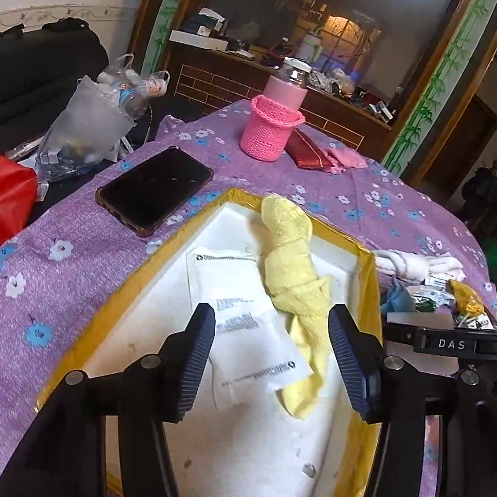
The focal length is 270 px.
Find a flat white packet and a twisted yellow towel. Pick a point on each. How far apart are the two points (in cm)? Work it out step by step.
Flat white packet: at (249, 344), depth ≈ 19.7 cm
Twisted yellow towel: at (288, 260), depth ≈ 23.4 cm
Offset across the image ≈ 7.0 cm
Depth offset = 23.4 - 19.7 = 3.7 cm
Total distance = √(offset across the image² + depth offset²) = √(7.0² + 3.7²) = 7.9 cm
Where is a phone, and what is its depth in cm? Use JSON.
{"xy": [152, 185], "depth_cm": 27.8}
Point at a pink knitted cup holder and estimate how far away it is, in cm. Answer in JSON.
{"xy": [270, 128], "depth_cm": 41.6}
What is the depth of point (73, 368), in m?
0.110
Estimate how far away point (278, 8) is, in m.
1.012
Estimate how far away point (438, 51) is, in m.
0.857
